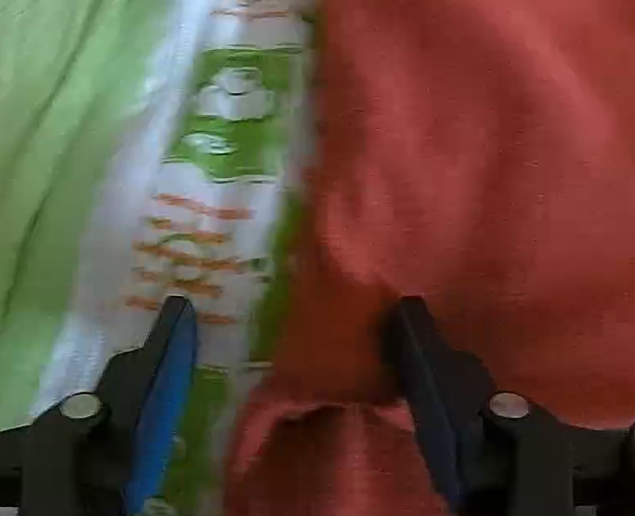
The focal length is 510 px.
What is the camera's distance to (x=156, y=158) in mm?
137

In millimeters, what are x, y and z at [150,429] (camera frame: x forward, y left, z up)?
(77, 27, -29)

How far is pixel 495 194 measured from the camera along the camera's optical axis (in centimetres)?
12.1

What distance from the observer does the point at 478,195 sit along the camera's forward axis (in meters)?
0.12

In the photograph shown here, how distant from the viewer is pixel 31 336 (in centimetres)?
11.6

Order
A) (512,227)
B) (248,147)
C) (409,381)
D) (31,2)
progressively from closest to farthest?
(409,381) < (512,227) < (248,147) < (31,2)

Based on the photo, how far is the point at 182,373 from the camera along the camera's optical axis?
0.10 metres

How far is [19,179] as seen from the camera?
131mm

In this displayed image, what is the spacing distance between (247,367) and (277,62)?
3.61 inches

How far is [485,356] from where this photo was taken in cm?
11.1

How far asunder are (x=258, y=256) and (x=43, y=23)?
126 mm

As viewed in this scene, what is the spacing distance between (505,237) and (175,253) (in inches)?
3.25

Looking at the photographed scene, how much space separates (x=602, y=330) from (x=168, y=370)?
3.96 inches

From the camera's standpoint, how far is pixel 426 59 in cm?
13.0

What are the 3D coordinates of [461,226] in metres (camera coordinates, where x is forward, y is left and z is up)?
(0.119, -0.035, 0.007)

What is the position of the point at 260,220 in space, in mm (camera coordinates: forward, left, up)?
(131, 15, 10)

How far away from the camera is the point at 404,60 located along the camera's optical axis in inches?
5.12

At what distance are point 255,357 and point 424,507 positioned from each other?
0.05 meters

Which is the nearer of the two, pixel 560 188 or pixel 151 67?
pixel 560 188

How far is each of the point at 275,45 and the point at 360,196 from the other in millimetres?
65

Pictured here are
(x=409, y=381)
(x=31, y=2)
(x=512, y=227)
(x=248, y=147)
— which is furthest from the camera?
(x=31, y=2)

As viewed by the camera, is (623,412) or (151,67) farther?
(151,67)
